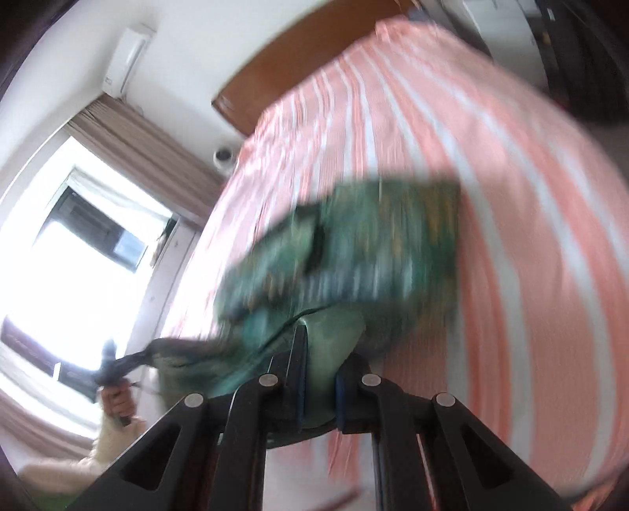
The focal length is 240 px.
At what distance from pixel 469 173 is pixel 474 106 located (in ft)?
0.81

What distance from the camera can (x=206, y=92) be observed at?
161.5cm

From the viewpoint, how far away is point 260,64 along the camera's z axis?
129.9 cm

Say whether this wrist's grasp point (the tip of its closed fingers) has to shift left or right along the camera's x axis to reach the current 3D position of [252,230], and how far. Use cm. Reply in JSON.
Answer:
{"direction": "left", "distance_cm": 21.7}

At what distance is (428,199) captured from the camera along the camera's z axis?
32.0cm

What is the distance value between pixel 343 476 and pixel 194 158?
2887 millimetres

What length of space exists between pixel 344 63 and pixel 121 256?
119.21 inches

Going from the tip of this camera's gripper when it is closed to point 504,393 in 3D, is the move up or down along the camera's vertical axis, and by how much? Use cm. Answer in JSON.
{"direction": "down", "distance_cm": 10.3}

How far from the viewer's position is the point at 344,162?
2.133 feet

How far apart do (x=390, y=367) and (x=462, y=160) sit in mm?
383

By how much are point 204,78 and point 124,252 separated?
2.17 metres

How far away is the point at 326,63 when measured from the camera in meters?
1.22

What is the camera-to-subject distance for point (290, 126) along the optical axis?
1245 mm

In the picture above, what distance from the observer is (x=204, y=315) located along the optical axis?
713 millimetres

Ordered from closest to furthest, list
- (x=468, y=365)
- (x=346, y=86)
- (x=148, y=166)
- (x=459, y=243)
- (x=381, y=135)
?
(x=468, y=365) → (x=459, y=243) → (x=381, y=135) → (x=346, y=86) → (x=148, y=166)

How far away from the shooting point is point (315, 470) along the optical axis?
0.904 feet

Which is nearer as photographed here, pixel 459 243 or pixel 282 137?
pixel 459 243

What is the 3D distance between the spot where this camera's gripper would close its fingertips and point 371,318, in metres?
0.19

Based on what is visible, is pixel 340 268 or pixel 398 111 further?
pixel 398 111

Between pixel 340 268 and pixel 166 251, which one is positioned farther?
pixel 166 251

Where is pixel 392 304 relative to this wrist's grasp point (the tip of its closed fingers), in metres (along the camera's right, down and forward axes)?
(0.094, 0.006, 0.163)

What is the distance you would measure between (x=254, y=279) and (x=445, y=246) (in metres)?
0.36

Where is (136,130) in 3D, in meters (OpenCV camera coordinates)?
(-1.913, -1.491, 1.730)

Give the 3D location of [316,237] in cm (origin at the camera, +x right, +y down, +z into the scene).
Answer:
(0.1, -5.7, 42.1)

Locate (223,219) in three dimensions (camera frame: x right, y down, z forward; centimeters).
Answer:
(-42.8, -23.7, 106.1)

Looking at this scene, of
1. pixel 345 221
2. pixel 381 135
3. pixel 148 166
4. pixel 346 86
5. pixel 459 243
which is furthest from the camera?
pixel 148 166

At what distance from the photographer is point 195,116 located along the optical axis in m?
1.84
